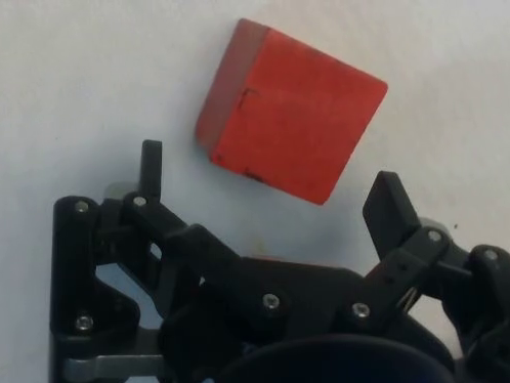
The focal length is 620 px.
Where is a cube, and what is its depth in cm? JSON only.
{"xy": [292, 111], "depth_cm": 21.5}
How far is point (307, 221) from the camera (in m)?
0.291
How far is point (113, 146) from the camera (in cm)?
26.5
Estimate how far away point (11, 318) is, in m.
0.292
